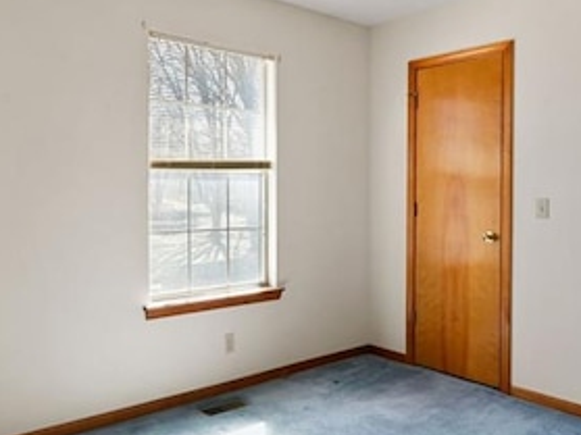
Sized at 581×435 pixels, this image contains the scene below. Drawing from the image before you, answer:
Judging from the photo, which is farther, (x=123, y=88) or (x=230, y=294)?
(x=230, y=294)

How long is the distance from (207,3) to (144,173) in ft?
3.73

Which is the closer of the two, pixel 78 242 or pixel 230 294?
pixel 78 242

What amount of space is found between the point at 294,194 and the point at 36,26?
195 centimetres

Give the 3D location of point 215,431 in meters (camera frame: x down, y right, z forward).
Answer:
(1.11, -0.40, 3.08)

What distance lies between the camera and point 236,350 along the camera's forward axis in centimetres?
372

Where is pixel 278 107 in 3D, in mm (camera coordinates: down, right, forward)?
(-745, -94, 3904)

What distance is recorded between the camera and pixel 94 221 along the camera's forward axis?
3047 mm

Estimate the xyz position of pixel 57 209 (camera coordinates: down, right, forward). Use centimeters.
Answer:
(-4, -119, 291)

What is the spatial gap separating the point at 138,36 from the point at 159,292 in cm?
146

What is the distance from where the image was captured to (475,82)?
386cm

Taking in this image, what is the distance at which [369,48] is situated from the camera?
4.54m

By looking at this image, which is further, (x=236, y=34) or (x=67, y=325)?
(x=236, y=34)

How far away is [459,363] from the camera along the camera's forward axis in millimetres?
4029

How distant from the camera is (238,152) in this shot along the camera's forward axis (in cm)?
375

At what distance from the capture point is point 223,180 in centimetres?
368

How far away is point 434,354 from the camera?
419cm

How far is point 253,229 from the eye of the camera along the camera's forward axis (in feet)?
12.8

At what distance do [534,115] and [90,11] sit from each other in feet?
8.58

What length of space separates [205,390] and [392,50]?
2.75 meters

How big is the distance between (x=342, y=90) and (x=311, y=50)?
41 cm
